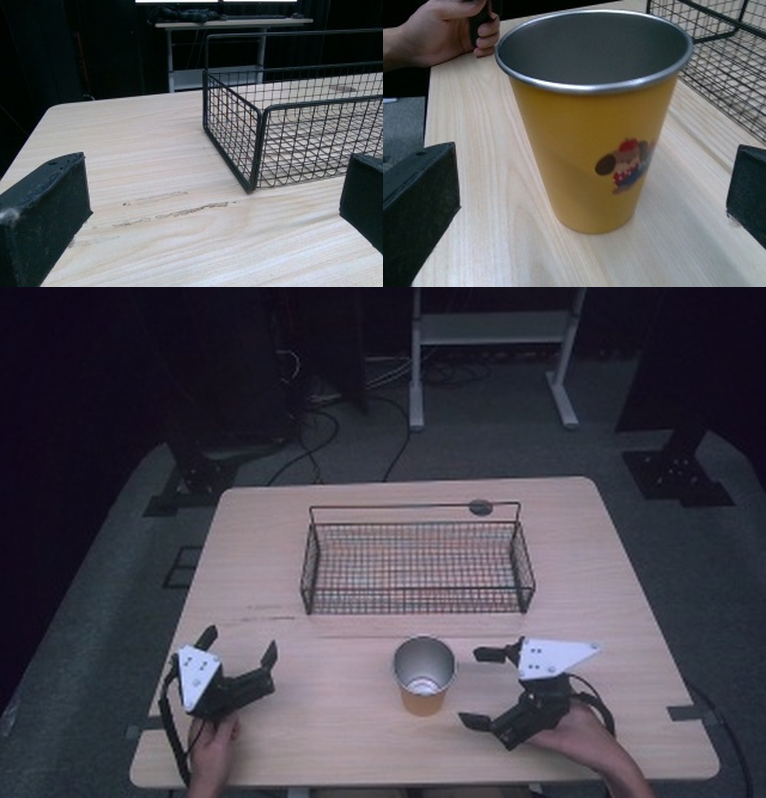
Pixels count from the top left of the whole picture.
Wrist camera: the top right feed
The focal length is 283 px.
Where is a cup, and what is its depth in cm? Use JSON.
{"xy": [592, 125], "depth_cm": 10.7}
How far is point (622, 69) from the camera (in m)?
0.165
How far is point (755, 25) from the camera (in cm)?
41.3
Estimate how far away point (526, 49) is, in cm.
14.7
